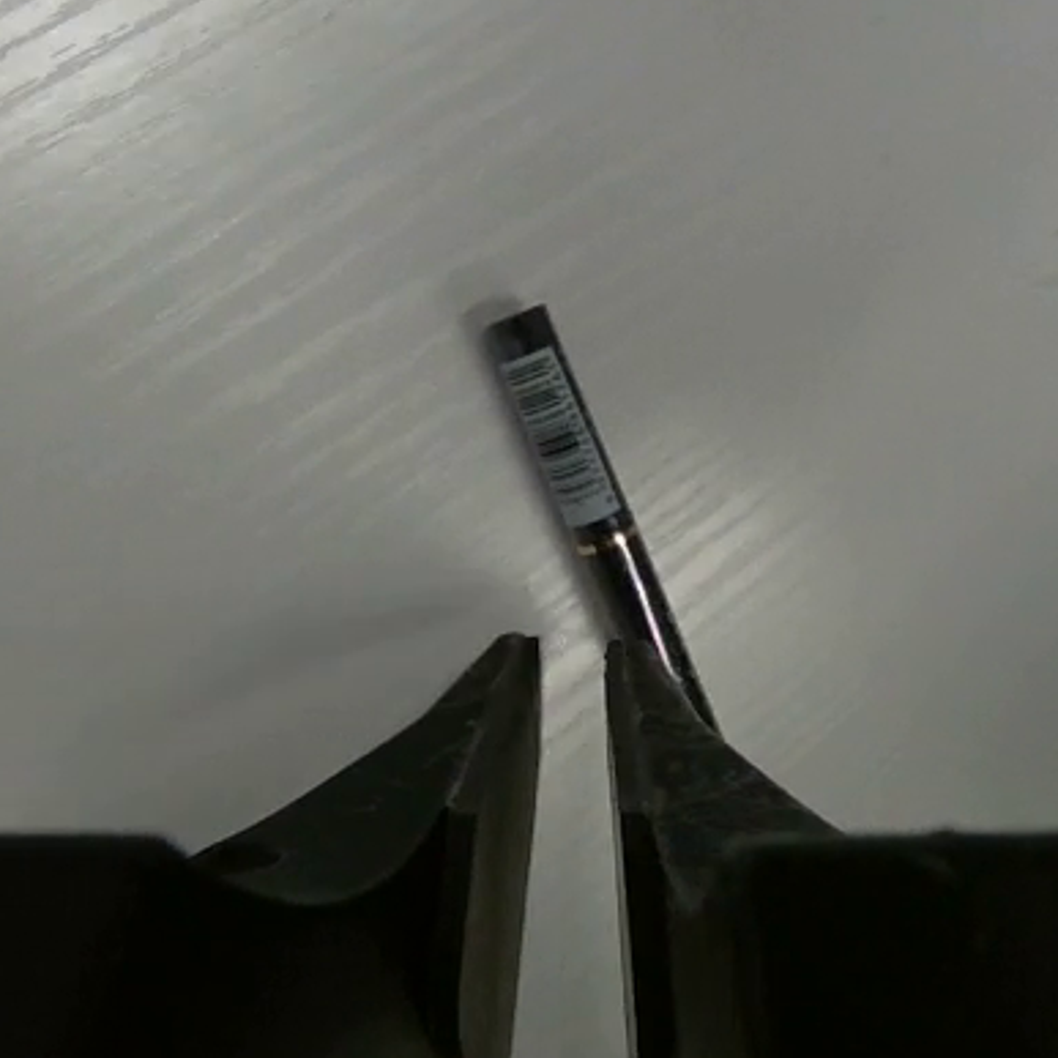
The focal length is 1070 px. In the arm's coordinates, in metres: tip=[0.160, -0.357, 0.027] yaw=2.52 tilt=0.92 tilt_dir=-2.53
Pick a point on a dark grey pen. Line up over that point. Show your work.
Dark grey pen: at (564, 455)
Spot straight below the gripper: (534, 643)
Offset right in the picture ≈ 0.003 m
Offset up in the picture ≈ 0.028 m
Picture right, in the arm's axes = (cos(yaw), sin(yaw)) = (cos(2.52), sin(2.52)) = (-0.813, 0.582)
Picture up, in the arm's axes = (-sin(yaw), cos(yaw)) = (-0.582, -0.813)
Move = offset right * picture right + offset up * picture up = 0.003 * (-0.813, 0.582) + 0.028 * (-0.582, -0.813) = (-0.019, -0.021) m
New position = tip + move = (0.160, -0.357) + (-0.019, -0.021) = (0.141, -0.378) m
Distance to move = sqrt((-0.019)^2 + (-0.021)^2) = 0.028 m
Lined up to begin with (within 0.02 m)? 0.028 >= 0.02, so no
